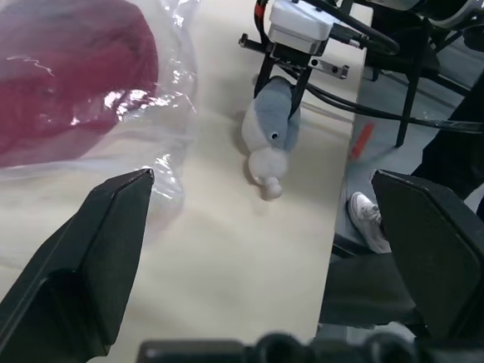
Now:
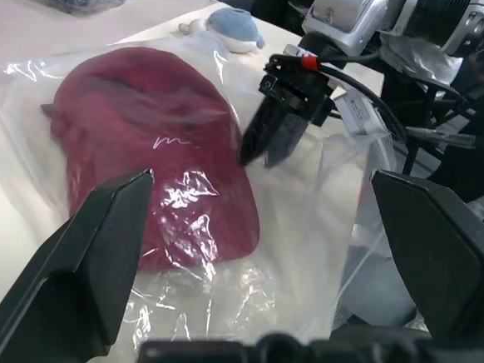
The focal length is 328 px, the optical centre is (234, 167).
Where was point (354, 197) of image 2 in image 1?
[343, 147]
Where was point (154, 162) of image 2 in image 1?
hidden
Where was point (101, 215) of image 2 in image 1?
on the gripper
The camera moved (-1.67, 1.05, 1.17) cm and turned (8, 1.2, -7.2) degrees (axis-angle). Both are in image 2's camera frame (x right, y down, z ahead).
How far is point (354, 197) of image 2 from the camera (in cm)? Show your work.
Match in image 1: (343, 147)
Lens distortion: small
With the camera's turn undone = (343, 147) rotated by (-8, -1.2, 7.2) degrees = (335, 206)
Shift in x = 335 - 354 = -19 px
Pixels from centre = 335 - 234 = 101 px
Depth = (focal length × move right - pixels from centre × move ahead) / shift = (328 × (-1.67) - 101 × 1.17) / (-19) = (-547.76 - 118.17) / (-19) = -665.93 / (-19) = 35.0 cm
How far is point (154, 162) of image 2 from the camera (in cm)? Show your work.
Match in image 1: hidden, so can't triangulate
Depth ≈ 24.5 cm
